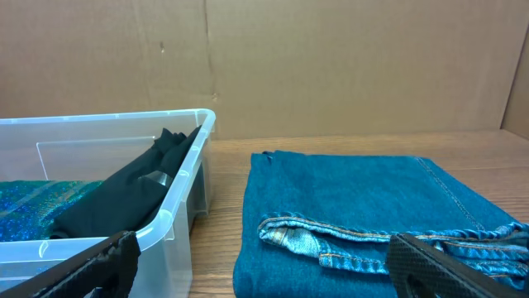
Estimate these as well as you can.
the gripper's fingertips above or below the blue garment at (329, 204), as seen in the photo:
below
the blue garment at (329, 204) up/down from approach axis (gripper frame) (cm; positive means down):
12.9
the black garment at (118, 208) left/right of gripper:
left
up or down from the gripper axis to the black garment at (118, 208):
down
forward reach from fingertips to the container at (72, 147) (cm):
31.1
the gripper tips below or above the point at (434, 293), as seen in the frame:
above
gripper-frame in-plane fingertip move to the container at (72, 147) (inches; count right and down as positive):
[-12.0, 4.1]
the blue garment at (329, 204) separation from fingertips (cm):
25.3
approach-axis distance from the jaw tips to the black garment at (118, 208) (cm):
15.9
